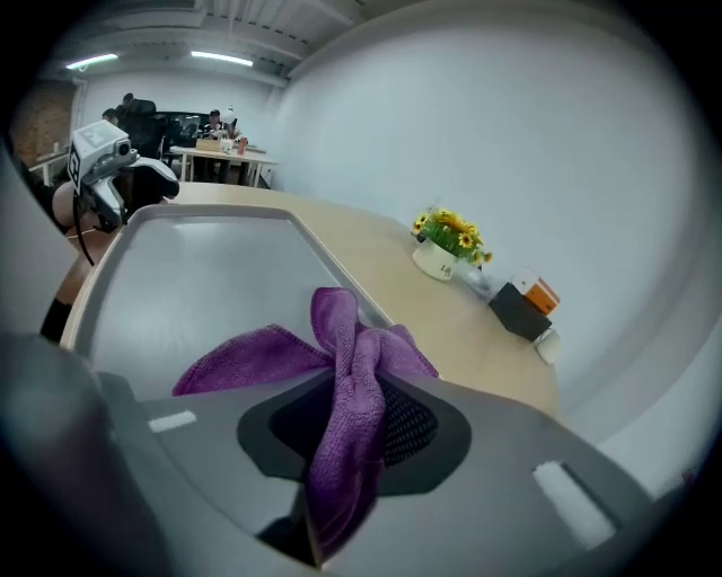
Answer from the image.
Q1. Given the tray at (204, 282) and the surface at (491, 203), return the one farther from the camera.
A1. The surface at (491, 203) is further away.

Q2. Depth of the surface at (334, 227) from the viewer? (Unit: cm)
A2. Somewhere near 41.1 centimetres.

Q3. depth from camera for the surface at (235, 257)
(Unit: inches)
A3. That's 6.8 inches.

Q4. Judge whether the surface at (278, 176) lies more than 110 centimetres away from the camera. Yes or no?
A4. Yes.

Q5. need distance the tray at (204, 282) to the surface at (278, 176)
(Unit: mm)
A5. 3014 millimetres

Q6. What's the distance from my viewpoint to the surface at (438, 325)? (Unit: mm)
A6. 265 millimetres.

